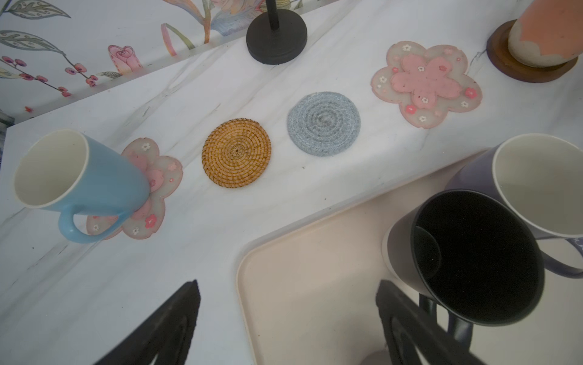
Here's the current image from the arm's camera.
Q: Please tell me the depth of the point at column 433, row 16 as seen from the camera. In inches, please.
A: 14.2
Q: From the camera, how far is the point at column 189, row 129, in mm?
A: 340
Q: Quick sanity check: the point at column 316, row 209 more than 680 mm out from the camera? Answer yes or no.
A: no
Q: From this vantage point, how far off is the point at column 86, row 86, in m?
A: 0.419
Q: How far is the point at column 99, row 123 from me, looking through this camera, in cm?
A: 36.4
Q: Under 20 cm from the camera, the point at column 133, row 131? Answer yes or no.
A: no
